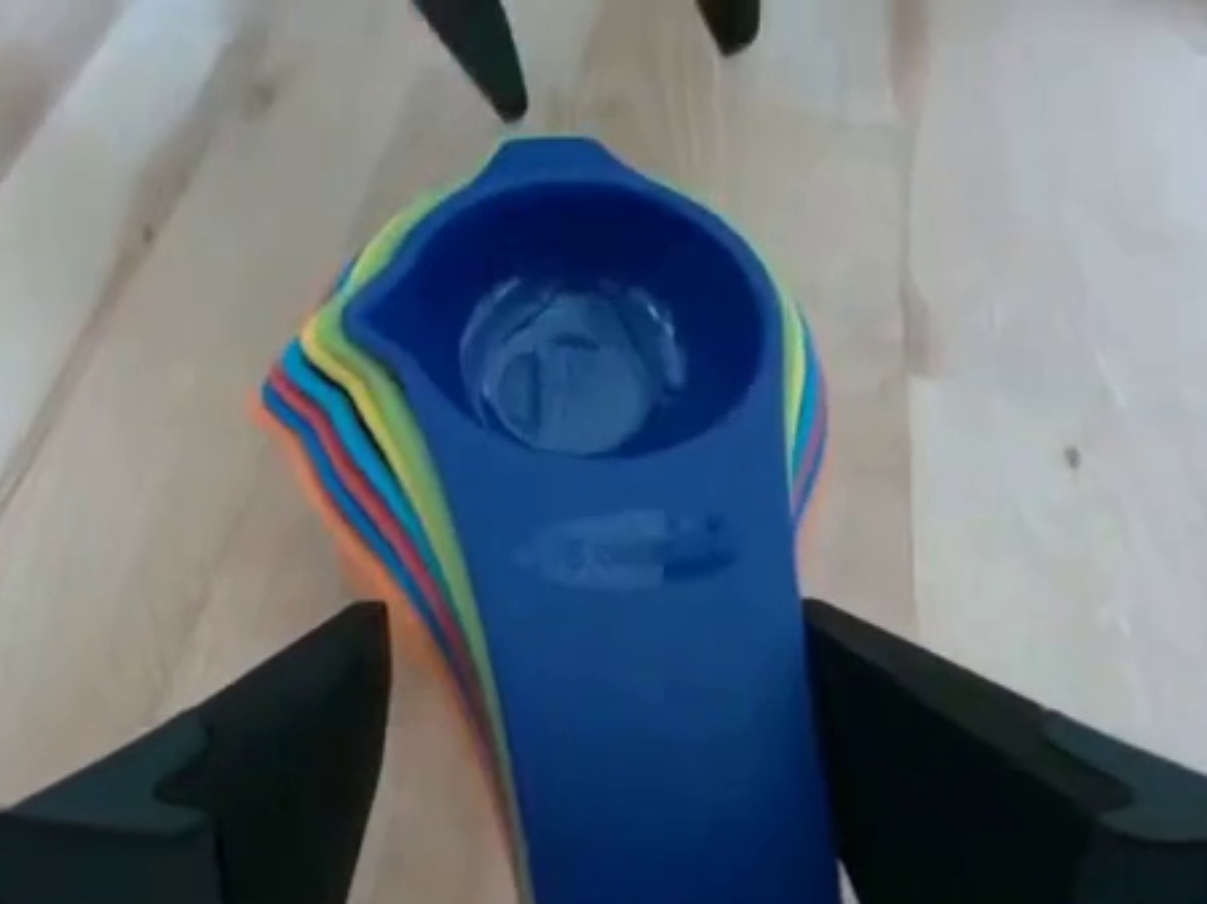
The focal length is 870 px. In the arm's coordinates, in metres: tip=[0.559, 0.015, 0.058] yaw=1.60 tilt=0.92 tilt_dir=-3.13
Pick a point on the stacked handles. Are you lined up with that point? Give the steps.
Stacked handles: at (654, 723)
Spot straight below the gripper: (578, 635)
Error right in the image ≈ 0.005 m
Error up in the image ≈ -0.016 m
Image right, in the arm's axes = (cos(yaw), sin(yaw)) = (cos(1.60), sin(1.60)) = (-0.029, 1.000)
Image up, in the arm's axes = (-sin(yaw), cos(yaw)) = (-1.000, -0.029)
Move = error right × image right + error up × image up = 0.005 × (-0.029, 1.000) + (-0.016) × (-1.000, -0.029) = (0.016, 0.005) m
Goal = tip + move = (0.559, 0.015) + (0.016, 0.005) = (0.575, 0.020) m
Length of the move = √(0.016² + 0.005²) = 0.017 m
Lined up (within 0.02 m)? 0.017 < 0.02, so yes
